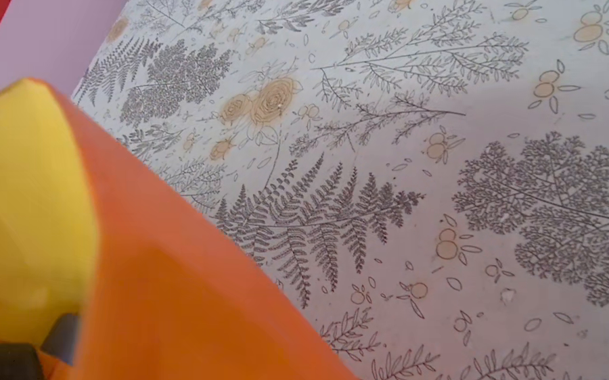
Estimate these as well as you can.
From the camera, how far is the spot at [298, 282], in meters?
0.273 meters

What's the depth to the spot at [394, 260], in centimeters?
24.6 centimeters

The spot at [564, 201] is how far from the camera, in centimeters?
21.5 centimeters

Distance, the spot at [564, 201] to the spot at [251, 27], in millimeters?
327 millimeters

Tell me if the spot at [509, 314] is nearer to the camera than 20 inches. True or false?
True

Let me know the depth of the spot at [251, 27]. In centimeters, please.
45.0 centimeters

